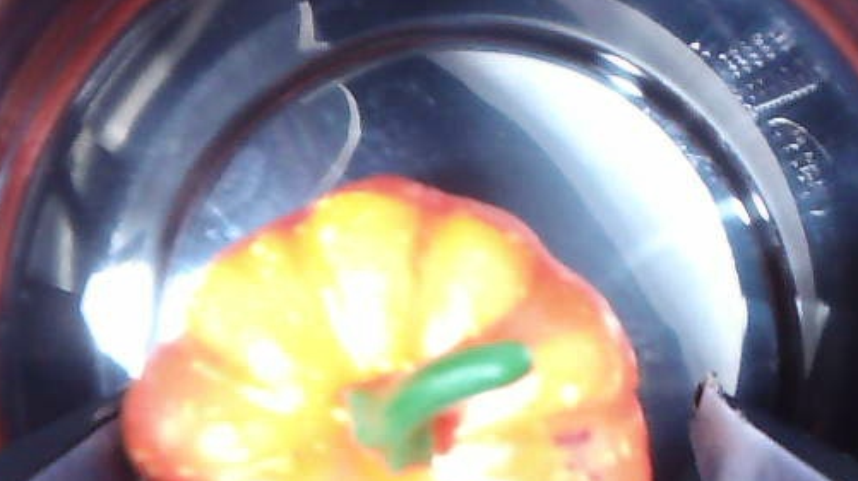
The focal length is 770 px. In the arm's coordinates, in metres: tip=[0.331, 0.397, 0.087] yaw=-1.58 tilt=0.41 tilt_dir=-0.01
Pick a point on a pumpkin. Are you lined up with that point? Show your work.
Pumpkin: pixel (387, 430)
Going straight down, the gripper lands at: (425, 403)
Gap right in the picture ≈ -0.005 m
Gap up in the picture ≈ 0.004 m
Picture right, in the arm's axes = (cos(yaw), sin(yaw)) = (cos(-1.58), sin(-1.58)) = (-0.009, -1.000)
Picture up, in the arm's axes = (-sin(yaw), cos(yaw)) = (1.000, -0.009)
Move = gap right × picture right + gap up × picture up = -0.005 × (-0.009, -1.000) + 0.004 × (1.000, -0.009) = (0.004, 0.005) m
Goal = tip + move = (0.331, 0.397) + (0.004, 0.005) = (0.335, 0.402) m
Length of the move = √(0.004² + 0.005²) = 0.006 m
Lined up (within 0.02 m)? 0.006 < 0.02, so yes
